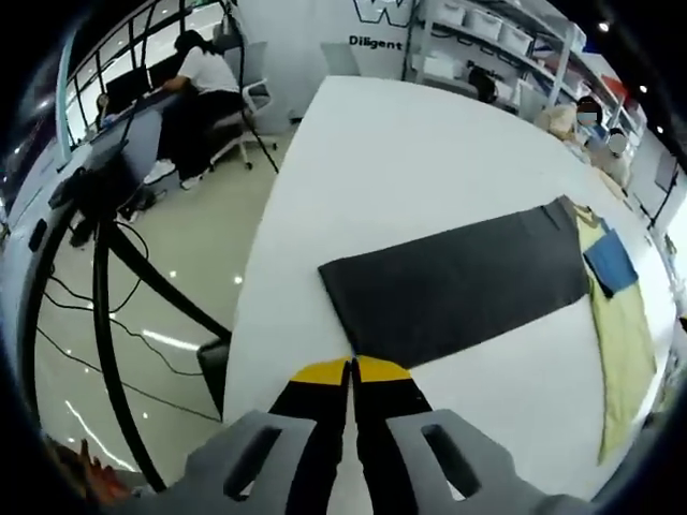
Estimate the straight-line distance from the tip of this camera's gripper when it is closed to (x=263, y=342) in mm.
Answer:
55

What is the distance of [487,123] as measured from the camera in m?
0.454

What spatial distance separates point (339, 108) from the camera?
383mm

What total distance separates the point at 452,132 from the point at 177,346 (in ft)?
4.179

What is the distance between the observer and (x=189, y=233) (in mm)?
1158

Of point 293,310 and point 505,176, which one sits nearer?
point 293,310

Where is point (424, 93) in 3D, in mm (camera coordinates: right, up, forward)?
(237, 512, 550)

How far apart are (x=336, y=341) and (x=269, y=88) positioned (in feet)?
6.073

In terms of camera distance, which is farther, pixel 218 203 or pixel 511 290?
pixel 218 203

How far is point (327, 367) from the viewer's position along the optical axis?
0.099 m

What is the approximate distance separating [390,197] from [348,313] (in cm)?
12.8

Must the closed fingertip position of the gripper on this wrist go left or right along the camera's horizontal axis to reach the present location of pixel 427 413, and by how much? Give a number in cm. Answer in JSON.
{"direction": "right", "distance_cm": 2.8}

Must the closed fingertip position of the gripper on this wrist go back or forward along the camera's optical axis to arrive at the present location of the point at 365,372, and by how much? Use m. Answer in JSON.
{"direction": "back", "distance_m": 0.034}

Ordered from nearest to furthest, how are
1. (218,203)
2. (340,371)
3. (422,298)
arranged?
(340,371), (422,298), (218,203)

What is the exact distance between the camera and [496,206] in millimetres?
231

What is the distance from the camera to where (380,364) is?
9.8 cm

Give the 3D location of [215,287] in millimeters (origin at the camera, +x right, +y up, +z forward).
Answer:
(-661, -146, 984)

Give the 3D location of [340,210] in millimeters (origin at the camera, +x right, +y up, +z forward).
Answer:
(-7, 43, 207)

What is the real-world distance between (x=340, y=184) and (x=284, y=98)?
2.107m

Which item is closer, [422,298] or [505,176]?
[422,298]

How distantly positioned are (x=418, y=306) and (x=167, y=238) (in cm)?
156.5

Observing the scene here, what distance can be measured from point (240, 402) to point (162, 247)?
4.883 feet

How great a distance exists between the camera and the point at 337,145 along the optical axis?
28.4cm

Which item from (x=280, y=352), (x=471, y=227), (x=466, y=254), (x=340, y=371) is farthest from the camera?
(x=471, y=227)

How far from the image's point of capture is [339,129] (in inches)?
12.50

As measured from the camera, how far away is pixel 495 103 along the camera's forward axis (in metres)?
1.357

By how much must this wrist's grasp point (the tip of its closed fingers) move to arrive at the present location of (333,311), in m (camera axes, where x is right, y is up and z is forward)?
(-0.008, 0.014, 0.028)
